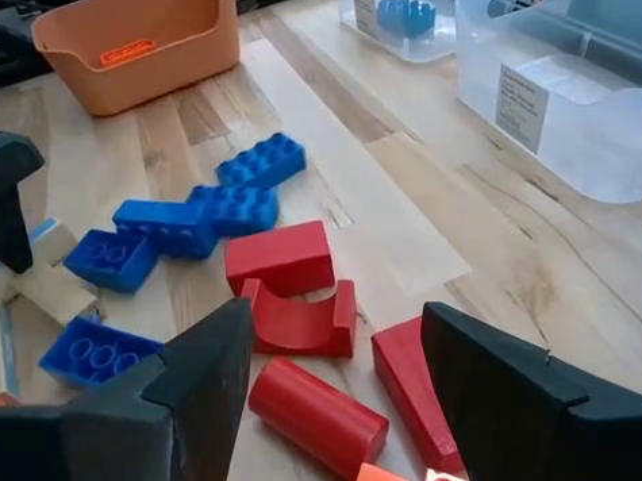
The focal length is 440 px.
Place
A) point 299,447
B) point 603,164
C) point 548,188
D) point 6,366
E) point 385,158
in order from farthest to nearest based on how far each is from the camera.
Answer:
1. point 385,158
2. point 548,188
3. point 603,164
4. point 6,366
5. point 299,447

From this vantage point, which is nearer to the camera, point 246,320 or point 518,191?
point 246,320

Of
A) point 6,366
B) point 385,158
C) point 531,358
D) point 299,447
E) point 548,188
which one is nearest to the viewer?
point 531,358

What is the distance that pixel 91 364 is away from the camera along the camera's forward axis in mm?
226

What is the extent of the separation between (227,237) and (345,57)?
27.5cm

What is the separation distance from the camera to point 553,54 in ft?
1.346

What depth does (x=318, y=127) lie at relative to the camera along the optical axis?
390mm

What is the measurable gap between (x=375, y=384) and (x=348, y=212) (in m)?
0.128

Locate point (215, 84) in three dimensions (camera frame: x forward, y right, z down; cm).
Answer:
(47.8, -11.5, -16.9)

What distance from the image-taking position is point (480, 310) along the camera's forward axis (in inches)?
9.57

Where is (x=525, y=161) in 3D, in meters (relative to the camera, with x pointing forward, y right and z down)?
(0.323, 0.146, -0.057)

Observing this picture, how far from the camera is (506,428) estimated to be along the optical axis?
7.4cm

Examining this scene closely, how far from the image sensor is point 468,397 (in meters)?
0.086

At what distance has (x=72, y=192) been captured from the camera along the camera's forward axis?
1.225 feet

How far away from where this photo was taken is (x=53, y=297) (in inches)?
10.94

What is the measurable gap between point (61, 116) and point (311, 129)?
29.5 cm

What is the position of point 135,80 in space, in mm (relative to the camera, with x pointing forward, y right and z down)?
(438, -186, -161)

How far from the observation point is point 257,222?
29.0cm

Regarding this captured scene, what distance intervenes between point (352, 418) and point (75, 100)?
19.45 inches

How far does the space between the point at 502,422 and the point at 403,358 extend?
0.414 ft

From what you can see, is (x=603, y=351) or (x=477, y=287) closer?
(x=603, y=351)

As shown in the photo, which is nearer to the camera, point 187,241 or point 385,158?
point 187,241

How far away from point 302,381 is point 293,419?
0.017m
